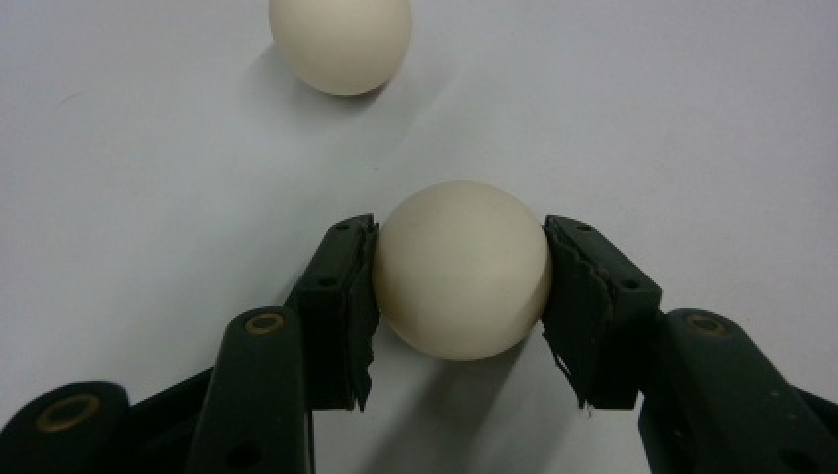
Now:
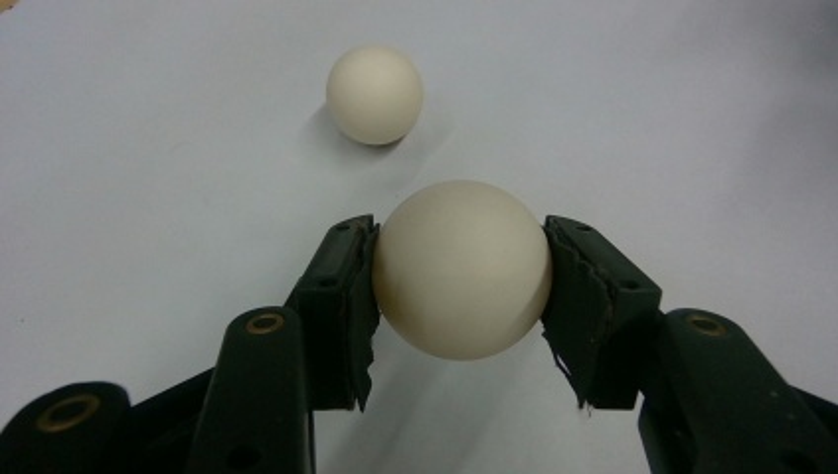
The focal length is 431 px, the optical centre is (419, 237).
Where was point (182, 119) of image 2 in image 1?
[82, 63]
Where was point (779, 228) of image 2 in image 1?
out of view
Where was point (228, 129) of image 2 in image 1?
[145, 76]
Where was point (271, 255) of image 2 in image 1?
[203, 252]
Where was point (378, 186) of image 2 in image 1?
[351, 153]
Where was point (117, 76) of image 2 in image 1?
out of view
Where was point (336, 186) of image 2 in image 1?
[294, 154]
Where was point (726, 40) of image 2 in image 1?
out of view
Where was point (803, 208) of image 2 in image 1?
out of view
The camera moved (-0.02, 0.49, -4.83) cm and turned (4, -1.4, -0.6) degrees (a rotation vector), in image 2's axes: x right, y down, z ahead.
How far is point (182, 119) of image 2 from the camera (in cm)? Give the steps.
Same point in image 1: (82, 63)
Lens distortion: small
With the camera's turn undone = (82, 63) rotated by (-4, 1.4, 0.6) degrees = (108, 97)
Shift in x = 108 - 182 = -74 px
Pixels from centre = 108 - 419 = -311 px
Depth = (focal length * move right - pixels from centre * move ahead) / shift = (431 * (-0.02) - (-311) * (-4.83)) / (-74) = (-8.62 - 1502.13) / (-74) = -1510.75 / (-74) = 20.4 cm
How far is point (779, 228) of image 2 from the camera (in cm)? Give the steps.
Same point in image 1: out of view, so can't triangulate
Estimated depth: about 17.6 cm
